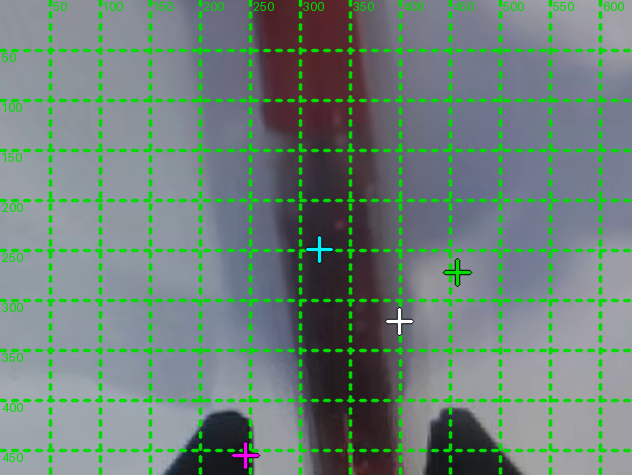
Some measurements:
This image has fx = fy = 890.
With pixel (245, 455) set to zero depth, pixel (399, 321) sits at 1.2 inches.
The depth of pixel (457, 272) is 5.2 inches.
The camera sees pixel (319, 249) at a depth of 4.9 inches.
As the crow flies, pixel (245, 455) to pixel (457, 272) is 1.8 inches.
